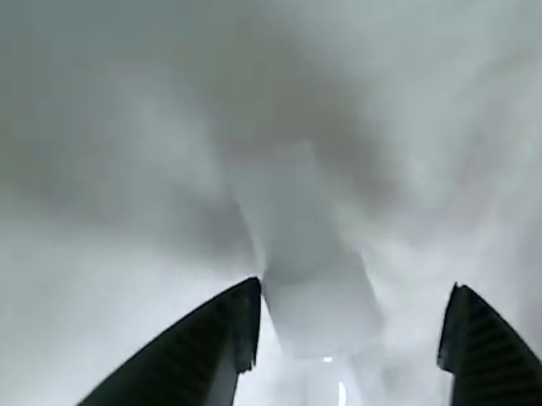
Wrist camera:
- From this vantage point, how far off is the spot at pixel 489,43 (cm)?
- Looks like 13.6 cm.
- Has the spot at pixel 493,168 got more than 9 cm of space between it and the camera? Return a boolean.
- True
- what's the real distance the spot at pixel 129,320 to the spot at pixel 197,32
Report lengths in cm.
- About 7.3 cm.
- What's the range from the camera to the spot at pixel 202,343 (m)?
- Looks like 0.113 m.
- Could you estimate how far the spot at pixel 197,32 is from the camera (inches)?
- It's about 4.9 in away.
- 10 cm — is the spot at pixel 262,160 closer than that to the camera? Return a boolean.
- False
